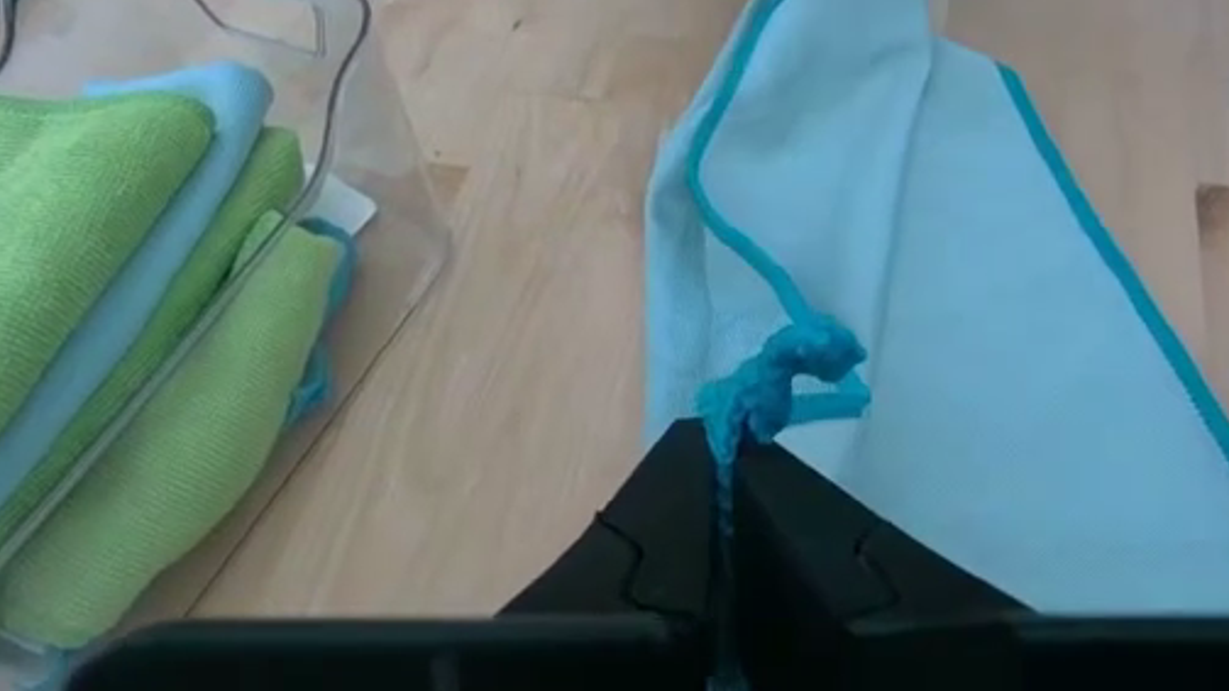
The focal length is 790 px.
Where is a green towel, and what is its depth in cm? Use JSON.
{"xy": [172, 477], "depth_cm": 24.4}
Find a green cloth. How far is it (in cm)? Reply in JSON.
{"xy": [262, 191], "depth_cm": 27.8}
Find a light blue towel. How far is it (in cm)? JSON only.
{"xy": [230, 86], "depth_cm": 27.6}
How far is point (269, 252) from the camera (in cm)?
27.1
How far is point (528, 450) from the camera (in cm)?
27.2
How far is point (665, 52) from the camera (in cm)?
36.5
